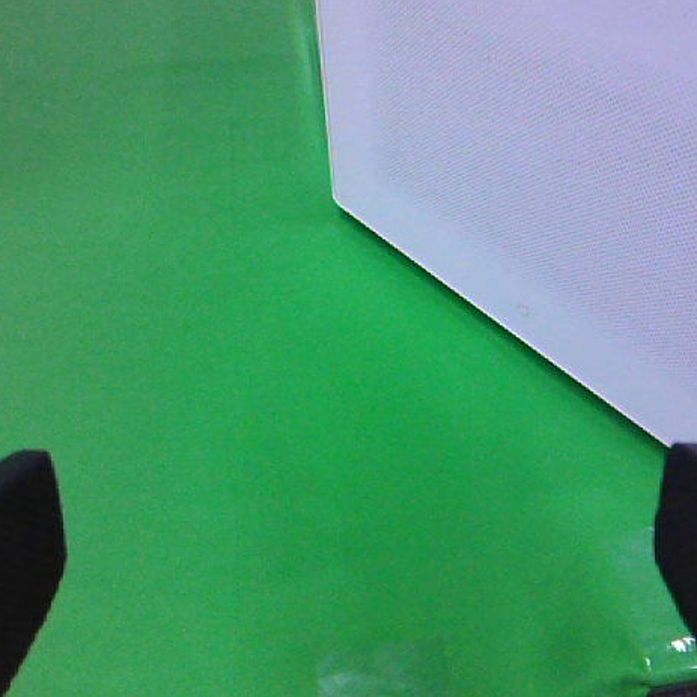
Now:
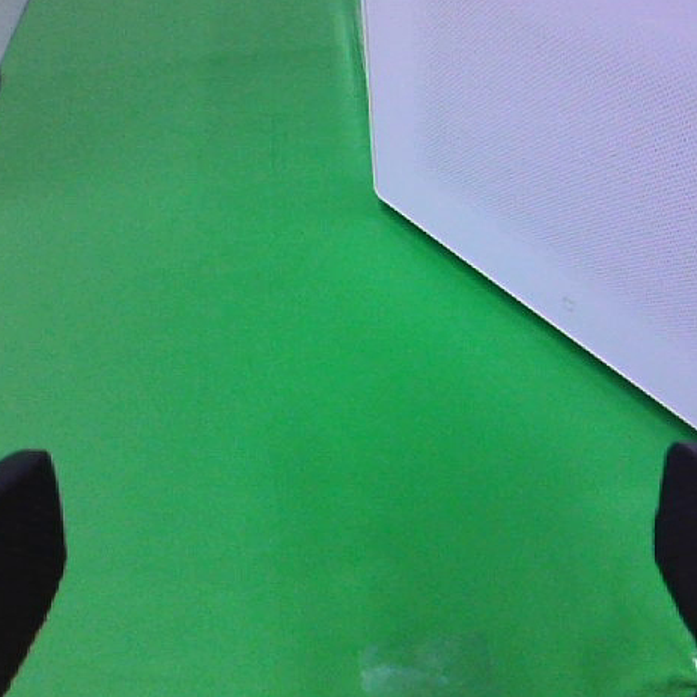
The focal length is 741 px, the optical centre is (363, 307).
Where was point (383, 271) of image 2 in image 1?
[343, 278]
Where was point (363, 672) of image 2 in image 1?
[320, 680]
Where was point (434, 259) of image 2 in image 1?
[393, 266]
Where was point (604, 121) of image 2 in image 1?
[557, 132]
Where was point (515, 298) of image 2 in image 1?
[473, 305]
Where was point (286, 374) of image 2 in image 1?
[247, 382]
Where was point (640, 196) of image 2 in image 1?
[592, 205]
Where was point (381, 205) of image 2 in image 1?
[340, 212]
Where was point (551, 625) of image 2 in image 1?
[510, 627]
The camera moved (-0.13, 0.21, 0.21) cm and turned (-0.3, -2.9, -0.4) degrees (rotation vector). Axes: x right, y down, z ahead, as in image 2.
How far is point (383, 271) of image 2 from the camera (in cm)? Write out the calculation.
In image 1: (343, 278)
Lens distortion: small
With the camera's turn undone = (343, 278) rotated by (0.3, 2.9, 0.4) degrees = (381, 274)
Disparity in y = 274 - 271 = 3 px, too small to triangulate
Depth by eye ≈ 52.1 cm
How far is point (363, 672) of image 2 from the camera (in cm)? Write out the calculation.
In image 1: (320, 680)
Lens distortion: small
With the camera's turn undone = (320, 680) rotated by (0.3, 2.9, 0.4) degrees = (355, 674)
Disparity in x = 355 - 363 = -8 px, too small to triangulate
Depth by eye ≈ 34.4 cm
